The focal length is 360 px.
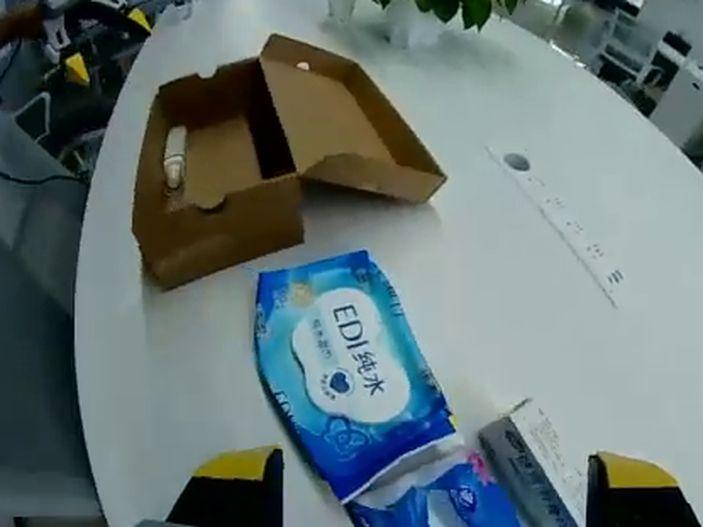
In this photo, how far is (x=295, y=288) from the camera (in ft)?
0.952

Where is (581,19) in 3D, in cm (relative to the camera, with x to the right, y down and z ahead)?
(287.7, -352.1, 334.5)

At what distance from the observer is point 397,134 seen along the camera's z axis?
1.387 feet

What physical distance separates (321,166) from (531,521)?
0.335 m

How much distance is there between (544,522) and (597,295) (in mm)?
257

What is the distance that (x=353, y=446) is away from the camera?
0.221 m

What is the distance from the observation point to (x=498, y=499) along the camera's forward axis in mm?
185

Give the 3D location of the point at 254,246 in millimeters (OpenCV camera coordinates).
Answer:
(-94, -17, 338)

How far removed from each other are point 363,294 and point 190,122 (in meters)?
0.399

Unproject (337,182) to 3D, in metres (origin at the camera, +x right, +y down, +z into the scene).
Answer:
(-0.014, -0.071, 0.312)

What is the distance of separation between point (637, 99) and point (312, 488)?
11.626ft

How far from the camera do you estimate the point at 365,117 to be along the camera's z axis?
1.546 feet

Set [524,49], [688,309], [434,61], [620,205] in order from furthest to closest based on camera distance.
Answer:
[524,49]
[434,61]
[620,205]
[688,309]

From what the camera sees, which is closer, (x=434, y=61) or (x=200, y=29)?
(x=434, y=61)

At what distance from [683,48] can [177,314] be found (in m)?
5.559

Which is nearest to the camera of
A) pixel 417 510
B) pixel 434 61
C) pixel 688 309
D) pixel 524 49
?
pixel 417 510

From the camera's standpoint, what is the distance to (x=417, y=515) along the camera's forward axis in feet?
0.576

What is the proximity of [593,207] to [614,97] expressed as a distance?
0.564 metres

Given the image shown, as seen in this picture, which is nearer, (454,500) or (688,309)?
(454,500)

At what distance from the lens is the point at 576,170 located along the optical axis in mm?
462

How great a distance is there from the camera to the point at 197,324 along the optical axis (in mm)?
311

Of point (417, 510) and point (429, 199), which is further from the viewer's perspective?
point (429, 199)

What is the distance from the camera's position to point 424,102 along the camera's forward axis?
0.537m
